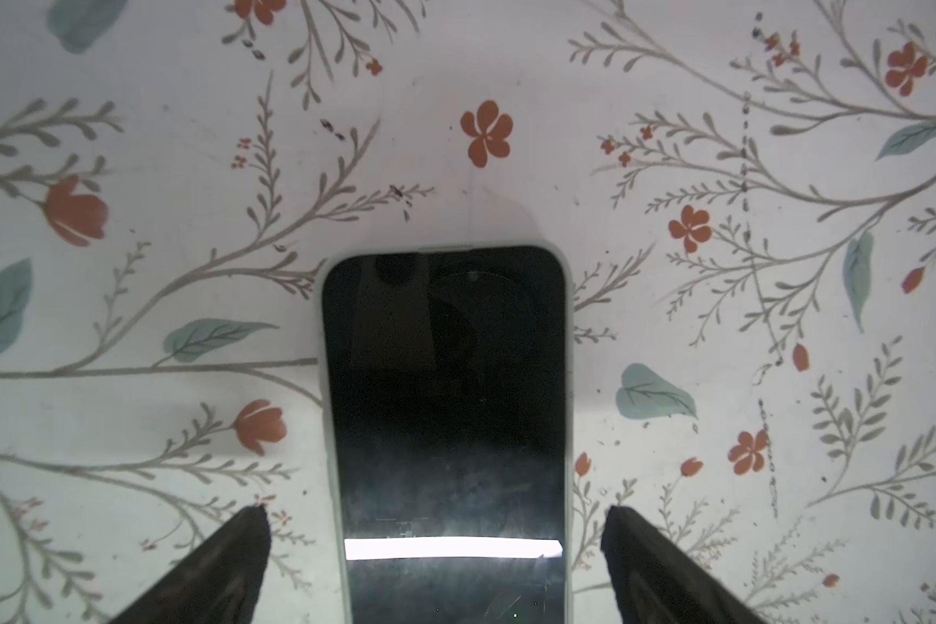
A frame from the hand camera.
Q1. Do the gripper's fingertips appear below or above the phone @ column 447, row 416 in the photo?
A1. below

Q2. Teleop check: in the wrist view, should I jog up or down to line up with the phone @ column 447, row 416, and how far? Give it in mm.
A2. up by 10 millimetres

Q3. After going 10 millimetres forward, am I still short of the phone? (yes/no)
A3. yes

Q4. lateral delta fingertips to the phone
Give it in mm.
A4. right by 4 millimetres

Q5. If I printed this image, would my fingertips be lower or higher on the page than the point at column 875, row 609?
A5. higher

